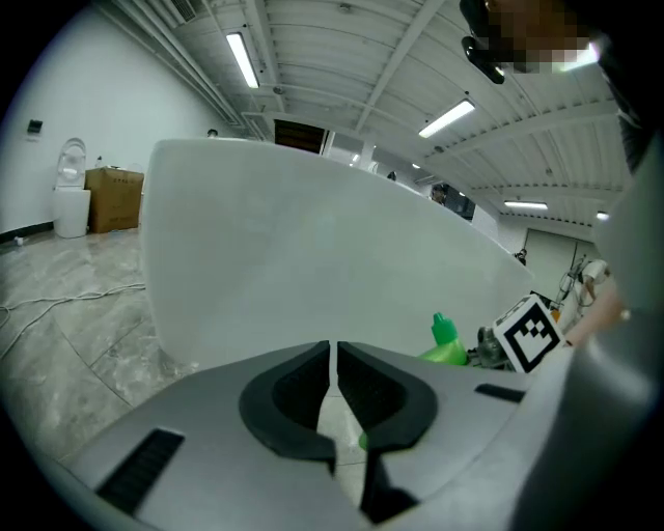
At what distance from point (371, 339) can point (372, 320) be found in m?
0.059

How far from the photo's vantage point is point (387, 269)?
30.1 cm

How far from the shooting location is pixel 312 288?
0.296 metres

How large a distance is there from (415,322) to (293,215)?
37.2 cm

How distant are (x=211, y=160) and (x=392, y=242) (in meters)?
0.365

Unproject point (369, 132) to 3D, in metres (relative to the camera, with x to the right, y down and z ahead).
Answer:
(0.879, -3.082, 2.930)

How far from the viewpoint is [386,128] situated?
2.687m

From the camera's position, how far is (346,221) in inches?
10.40

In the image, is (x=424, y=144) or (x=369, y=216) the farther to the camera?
(x=424, y=144)

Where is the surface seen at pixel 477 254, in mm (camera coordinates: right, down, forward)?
(375, -27, 317)

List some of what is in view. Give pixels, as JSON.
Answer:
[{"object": "cardboard box", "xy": [113, 200]}]

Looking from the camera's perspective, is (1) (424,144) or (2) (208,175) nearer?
(2) (208,175)

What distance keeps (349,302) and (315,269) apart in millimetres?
99

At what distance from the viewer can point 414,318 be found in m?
0.351

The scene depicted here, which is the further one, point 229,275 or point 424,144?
point 424,144

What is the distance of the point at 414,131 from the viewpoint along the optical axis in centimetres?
244.8

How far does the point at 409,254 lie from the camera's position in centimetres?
29.6

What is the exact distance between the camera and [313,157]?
0.741 ft
